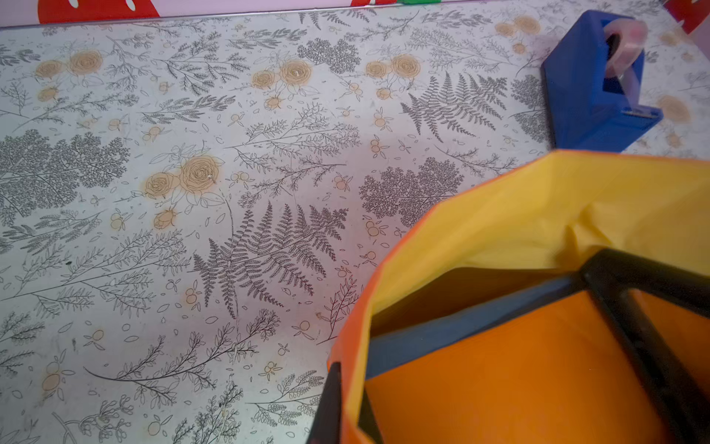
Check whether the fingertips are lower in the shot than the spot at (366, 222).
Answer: Yes.
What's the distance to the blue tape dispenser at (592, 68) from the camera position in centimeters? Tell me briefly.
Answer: Maybe 26.2 centimetres.
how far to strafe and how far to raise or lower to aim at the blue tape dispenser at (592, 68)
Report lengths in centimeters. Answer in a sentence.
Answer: It needs 26.0 centimetres to the right and 11.2 centimetres up.
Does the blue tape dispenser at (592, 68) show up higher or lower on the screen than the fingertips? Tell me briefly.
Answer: In the photo, the blue tape dispenser at (592, 68) appears higher than the fingertips.
